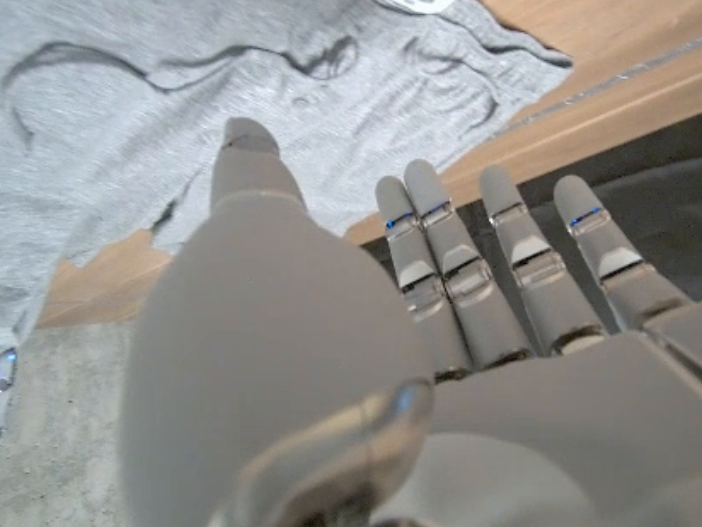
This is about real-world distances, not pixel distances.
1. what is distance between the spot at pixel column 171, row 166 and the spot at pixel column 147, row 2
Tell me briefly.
Roughly 6.5 inches in a straight line.
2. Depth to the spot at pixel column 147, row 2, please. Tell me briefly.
I'd estimate 8.2 inches.
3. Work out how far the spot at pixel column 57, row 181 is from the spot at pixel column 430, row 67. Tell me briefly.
About 12.3 inches apart.
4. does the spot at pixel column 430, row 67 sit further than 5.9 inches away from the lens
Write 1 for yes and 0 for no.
1
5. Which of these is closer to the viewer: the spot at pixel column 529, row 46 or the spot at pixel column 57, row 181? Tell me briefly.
The spot at pixel column 529, row 46, I think.
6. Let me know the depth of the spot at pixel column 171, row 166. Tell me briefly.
Approximately 14.0 inches.
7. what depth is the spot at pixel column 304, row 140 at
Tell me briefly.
About 13.9 inches from the camera.
